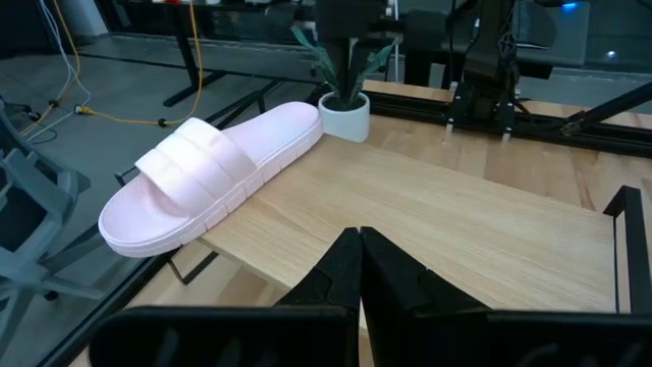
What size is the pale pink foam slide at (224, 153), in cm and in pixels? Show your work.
Physical size ≈ 23.0 cm
Edge pixels: (110, 246), (287, 103)
Size in pixels = √((287 - 110)² + (246 - 103)²) = 228 px
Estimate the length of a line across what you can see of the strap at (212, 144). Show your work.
Physical size ≈ 8.1 cm
Edge pixels: (185, 122), (249, 174)
Size in pixels = √((249 - 185)² + (174 - 122)²) = 82 px
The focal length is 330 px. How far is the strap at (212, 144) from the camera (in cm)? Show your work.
Depth = focal length × physical size / size in pixels = 330 × 8.1 / 82 = 32.6 cm
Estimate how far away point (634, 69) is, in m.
2.72
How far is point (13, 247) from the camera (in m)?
1.03
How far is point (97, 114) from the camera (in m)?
2.88
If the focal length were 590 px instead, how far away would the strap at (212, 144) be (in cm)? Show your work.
Depth = focal length × physical size / size in pixels = 590 × 8.1 / 82 = 58.3 cm
